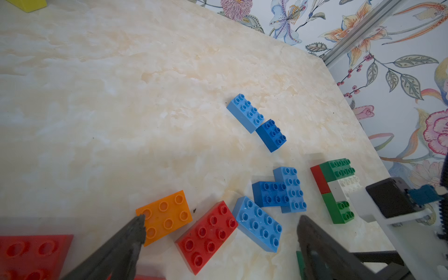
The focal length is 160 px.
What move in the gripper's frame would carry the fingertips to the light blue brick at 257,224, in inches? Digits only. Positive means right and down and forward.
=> 1.7, 3.2, 2.3
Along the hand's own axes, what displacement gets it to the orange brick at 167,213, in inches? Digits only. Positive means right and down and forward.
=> -2.1, 1.8, 1.7
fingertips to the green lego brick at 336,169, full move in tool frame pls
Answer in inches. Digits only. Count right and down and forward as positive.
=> 7.9, 3.3, 6.3
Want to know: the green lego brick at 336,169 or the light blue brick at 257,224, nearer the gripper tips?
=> light blue brick
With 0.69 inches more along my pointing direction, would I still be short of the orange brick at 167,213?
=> Yes.
